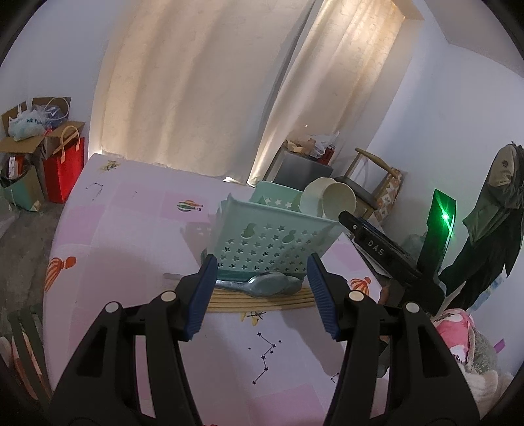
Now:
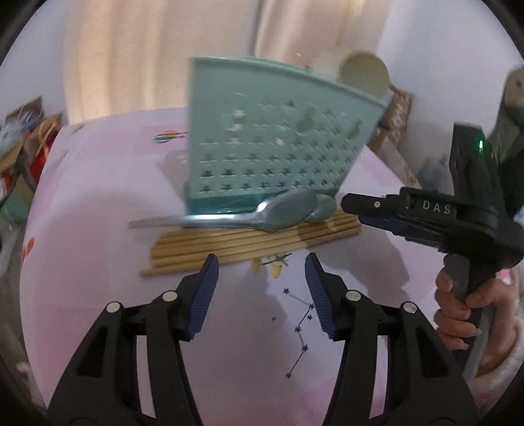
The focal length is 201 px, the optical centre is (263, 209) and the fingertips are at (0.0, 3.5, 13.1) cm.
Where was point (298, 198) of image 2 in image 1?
[276, 279]
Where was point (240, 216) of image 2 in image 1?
[237, 284]
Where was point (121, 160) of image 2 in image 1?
[152, 218]
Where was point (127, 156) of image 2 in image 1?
[157, 216]
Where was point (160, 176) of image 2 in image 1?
[182, 241]
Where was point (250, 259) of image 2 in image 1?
[239, 311]
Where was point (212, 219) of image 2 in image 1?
[218, 283]
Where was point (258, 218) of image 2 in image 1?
[248, 287]
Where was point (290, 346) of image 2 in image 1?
[257, 366]
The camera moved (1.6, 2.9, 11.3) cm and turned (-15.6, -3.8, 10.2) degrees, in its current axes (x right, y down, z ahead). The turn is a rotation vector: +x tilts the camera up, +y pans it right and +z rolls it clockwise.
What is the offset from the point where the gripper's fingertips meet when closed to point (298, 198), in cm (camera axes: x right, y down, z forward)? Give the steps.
Match in image 1: (276, 279)
Lens distortion: too large to triangulate
Depth ≈ 19.8 cm
Right of the camera = (x − centre x) × depth / focal length = (298 − 263) × 19.8 / 201 = 3.4 cm
Down from the camera = (y − centre y) × depth / focal length = (198 − 209) × 19.8 / 201 = -1.1 cm
From the fingertips = (right, down, depth) − fingertips = (3.4, -1.1, 19.8) − (0.0, 3.5, 13.1) = (3.4, -4.6, 6.7) cm
Between the fingers? no
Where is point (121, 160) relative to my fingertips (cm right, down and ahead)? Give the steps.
Match in image 1: (152, 218)
Lens distortion: too large to triangulate
Depth ≈ 22.7 cm
Right of the camera ≈ -20.1 cm
Down from the camera ≈ -7.0 cm
From the fingertips = (right, down, depth) − fingertips = (-20.1, -7.0, 22.7) − (0.0, 3.5, 13.1) = (-20.1, -10.5, 9.6) cm
Between the fingers? no
